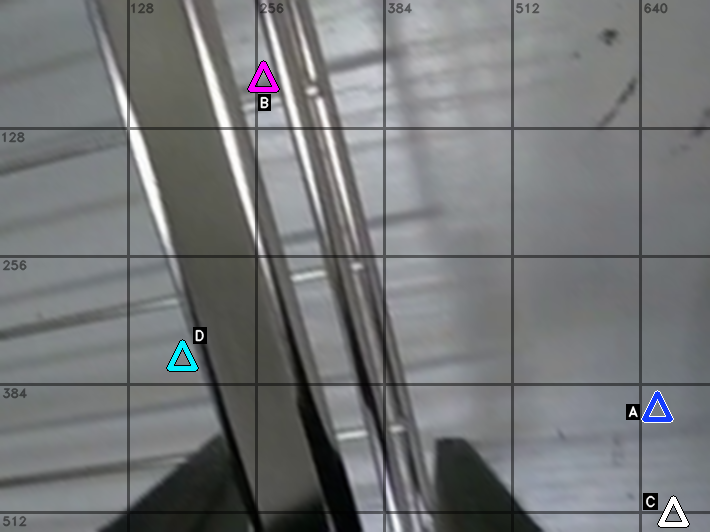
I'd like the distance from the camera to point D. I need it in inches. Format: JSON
{"estimate_in": 9}
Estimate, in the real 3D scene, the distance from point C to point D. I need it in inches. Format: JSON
{"estimate_in": 4}
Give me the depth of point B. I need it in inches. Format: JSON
{"estimate_in": 8}
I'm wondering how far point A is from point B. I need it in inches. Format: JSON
{"estimate_in": 4}
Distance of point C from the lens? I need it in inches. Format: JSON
{"estimate_in": 8}
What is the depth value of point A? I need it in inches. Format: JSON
{"estimate_in": 8}
